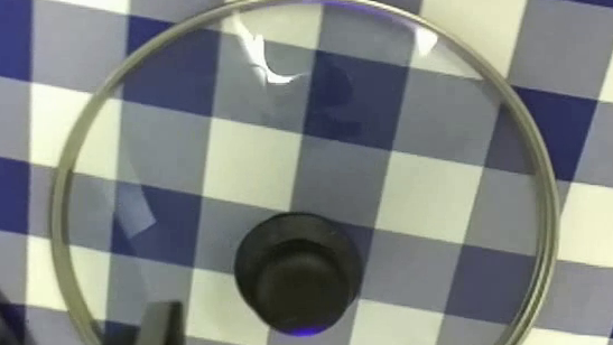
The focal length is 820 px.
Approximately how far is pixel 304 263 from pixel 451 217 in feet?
0.29

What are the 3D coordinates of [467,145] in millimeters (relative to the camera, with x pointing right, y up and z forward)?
(77, 13, 403)

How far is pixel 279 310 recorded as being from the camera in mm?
374

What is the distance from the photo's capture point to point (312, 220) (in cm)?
39.6

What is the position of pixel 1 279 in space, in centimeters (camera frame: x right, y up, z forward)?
(-16.3, -5.7, 42.8)

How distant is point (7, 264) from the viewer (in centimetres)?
42.5

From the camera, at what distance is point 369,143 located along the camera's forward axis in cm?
40.3

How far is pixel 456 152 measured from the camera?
0.40m

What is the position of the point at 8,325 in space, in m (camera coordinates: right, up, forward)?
(-0.164, -0.084, 0.438)

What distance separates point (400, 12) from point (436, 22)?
18mm

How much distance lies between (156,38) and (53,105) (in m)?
0.06

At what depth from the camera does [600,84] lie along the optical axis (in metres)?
0.39

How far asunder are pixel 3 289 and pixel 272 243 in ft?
0.51

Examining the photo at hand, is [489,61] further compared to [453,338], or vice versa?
[453,338]

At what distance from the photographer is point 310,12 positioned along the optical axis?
381 mm

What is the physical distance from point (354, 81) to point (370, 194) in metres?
0.06

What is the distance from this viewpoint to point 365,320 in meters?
0.44

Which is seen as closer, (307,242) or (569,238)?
(307,242)

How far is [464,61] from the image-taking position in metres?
0.39

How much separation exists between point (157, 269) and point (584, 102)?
22.5 centimetres
